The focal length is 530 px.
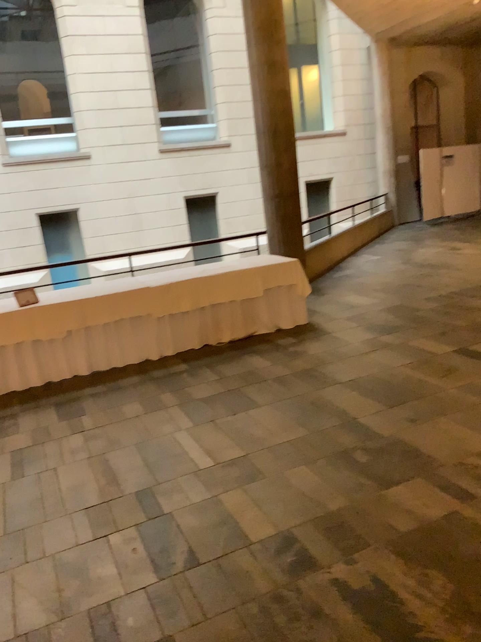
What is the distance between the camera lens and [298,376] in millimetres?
4391

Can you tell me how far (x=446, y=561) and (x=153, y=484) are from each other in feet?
5.13

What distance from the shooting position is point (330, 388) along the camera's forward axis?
405 cm

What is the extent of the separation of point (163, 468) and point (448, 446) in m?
1.64

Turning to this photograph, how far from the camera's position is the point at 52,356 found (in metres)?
4.97

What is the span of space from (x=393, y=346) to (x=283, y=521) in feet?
8.65

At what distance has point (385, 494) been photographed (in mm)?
2625

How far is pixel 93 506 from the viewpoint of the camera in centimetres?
283

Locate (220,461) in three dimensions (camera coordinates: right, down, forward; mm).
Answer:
(-112, 871, 3160)

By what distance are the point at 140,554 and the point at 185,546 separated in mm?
204

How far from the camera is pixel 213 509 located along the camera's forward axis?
2691mm

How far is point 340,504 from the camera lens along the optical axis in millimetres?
2600

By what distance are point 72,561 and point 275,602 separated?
3.17 feet

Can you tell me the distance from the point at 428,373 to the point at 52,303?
334cm

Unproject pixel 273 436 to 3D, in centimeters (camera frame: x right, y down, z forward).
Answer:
(21, 78, 340)

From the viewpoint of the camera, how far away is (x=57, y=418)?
4113 mm

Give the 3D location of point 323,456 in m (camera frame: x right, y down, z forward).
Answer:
(0.48, 0.82, 3.06)

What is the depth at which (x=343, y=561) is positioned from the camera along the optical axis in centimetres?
221
